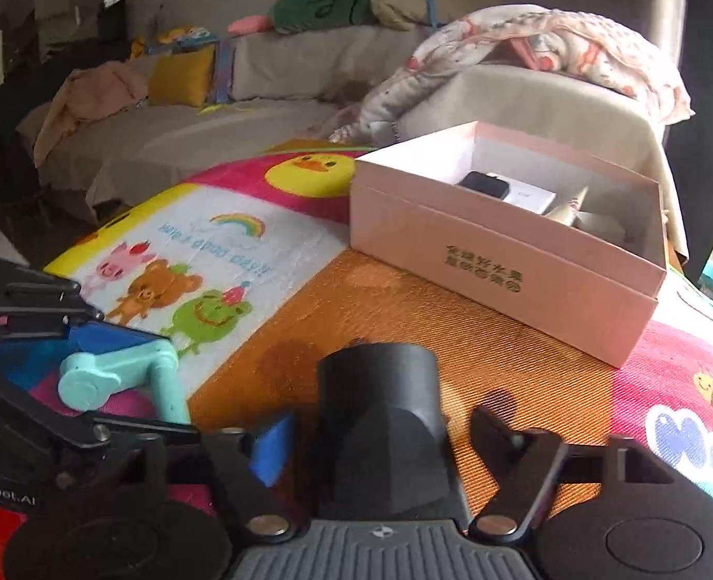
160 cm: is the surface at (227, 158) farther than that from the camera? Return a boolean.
False
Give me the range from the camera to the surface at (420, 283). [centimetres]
24.4 cm
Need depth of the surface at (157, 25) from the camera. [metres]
1.613 m
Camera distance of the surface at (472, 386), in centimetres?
17.8 cm
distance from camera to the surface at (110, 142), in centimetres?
105.3 cm
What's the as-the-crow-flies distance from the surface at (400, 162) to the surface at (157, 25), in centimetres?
229.9 cm
